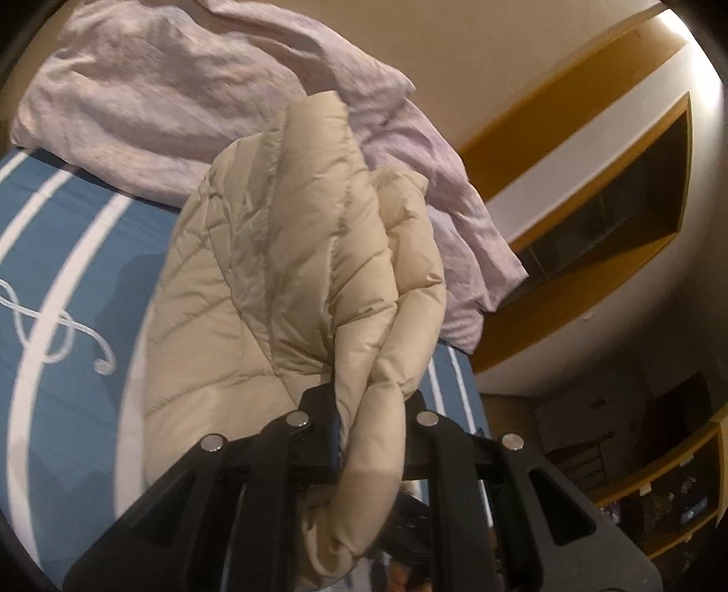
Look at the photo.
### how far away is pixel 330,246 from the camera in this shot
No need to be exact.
Its depth is about 4 inches.

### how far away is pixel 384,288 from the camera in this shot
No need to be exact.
Its depth is about 4 inches.

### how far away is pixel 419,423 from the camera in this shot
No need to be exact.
Its depth is about 3 inches.

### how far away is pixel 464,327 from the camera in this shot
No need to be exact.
Its depth is about 27 inches.

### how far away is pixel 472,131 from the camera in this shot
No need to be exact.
Its depth is about 19 inches.

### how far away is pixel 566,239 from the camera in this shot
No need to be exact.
Its depth is about 49 inches.

